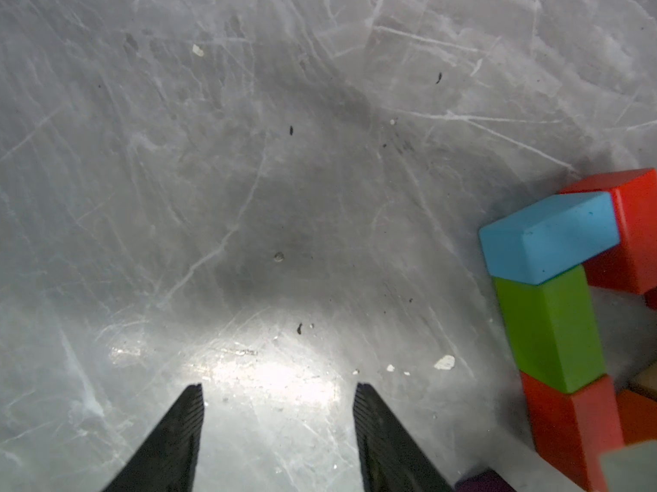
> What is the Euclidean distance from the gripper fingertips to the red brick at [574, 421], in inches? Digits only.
7.0
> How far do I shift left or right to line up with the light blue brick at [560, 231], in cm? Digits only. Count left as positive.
-14.1
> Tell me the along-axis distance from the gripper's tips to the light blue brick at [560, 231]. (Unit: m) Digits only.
0.072
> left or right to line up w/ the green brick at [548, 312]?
right
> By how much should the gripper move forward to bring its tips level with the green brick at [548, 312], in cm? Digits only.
5.6
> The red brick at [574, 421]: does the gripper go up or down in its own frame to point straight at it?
down
